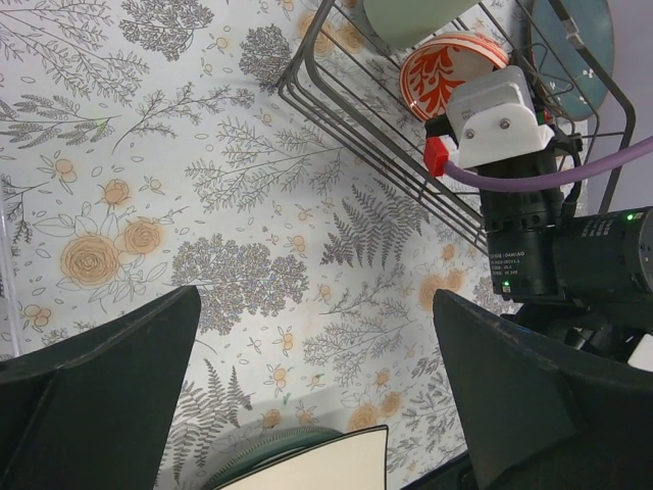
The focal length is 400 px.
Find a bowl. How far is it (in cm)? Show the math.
Pixel: (454, 58)
Edge pixels: (404, 99), (489, 37)
Span in the image = sqrt((489 - 404)**2 + (99 - 37)**2) = 105 px
True span ~ 10.2 cm
Distance = focal length * true span / span in the image = 400 * 10.2 / 105 = 38.9 cm
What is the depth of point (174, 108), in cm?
32.6
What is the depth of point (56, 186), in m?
0.289
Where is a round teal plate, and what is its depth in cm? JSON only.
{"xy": [584, 76], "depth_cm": 60.2}
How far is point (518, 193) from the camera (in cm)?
27.7
